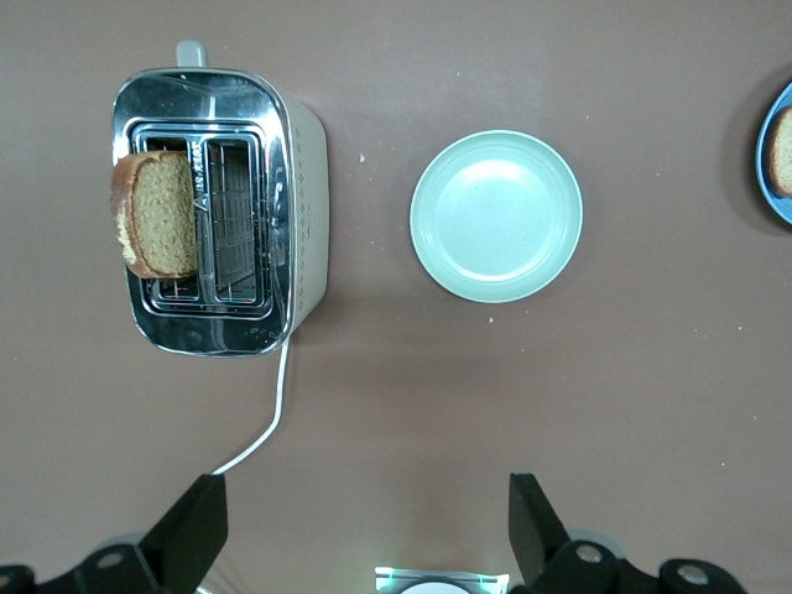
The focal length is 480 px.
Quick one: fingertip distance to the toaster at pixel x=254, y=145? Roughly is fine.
about 32 cm
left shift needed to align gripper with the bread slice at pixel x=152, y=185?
yes
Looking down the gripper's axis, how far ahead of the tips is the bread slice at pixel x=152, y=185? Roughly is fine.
about 23 cm
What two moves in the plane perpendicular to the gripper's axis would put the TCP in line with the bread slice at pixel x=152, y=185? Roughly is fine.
19 cm to the left and 14 cm up
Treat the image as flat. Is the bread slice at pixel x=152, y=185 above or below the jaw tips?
above
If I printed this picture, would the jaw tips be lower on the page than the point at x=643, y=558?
no
